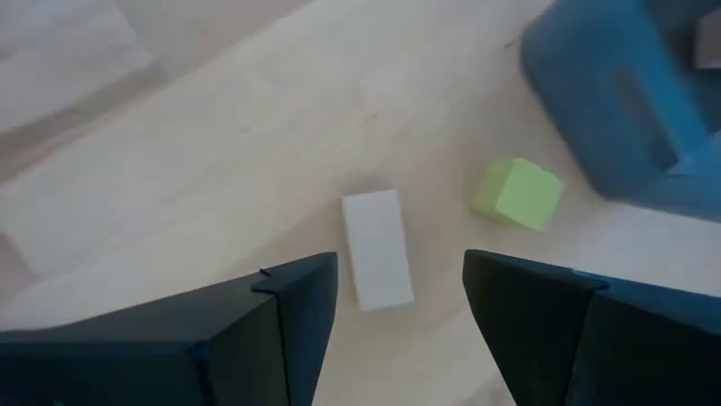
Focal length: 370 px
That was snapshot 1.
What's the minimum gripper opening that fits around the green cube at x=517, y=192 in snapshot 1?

1.5 in

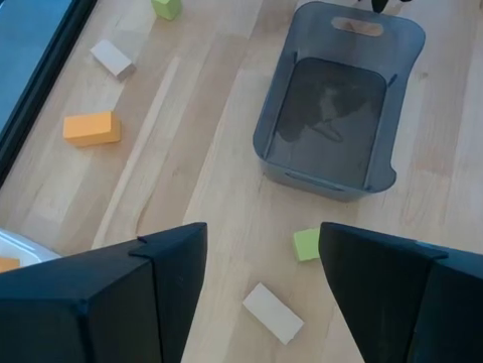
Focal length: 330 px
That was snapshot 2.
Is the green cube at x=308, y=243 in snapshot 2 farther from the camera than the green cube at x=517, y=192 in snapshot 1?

Yes

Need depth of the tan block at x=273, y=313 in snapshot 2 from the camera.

13.5 in

